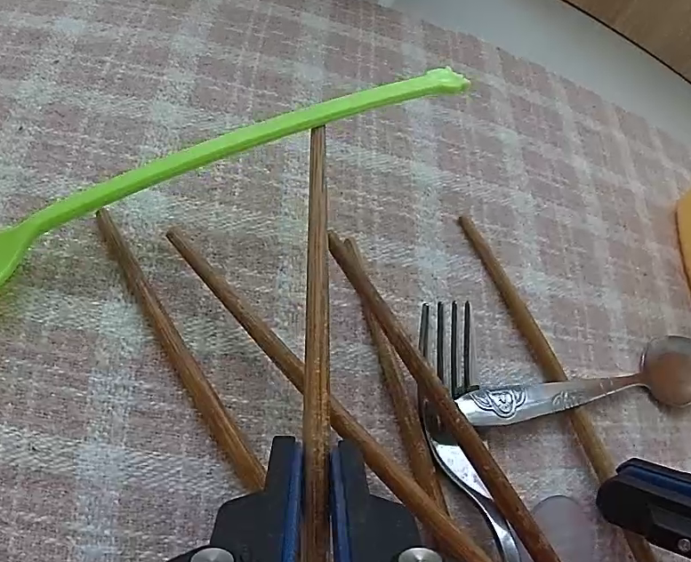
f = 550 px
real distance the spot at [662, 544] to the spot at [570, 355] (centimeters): 8.2
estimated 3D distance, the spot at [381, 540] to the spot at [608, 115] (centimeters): 30.8
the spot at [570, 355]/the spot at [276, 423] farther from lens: spot at [570, 355]
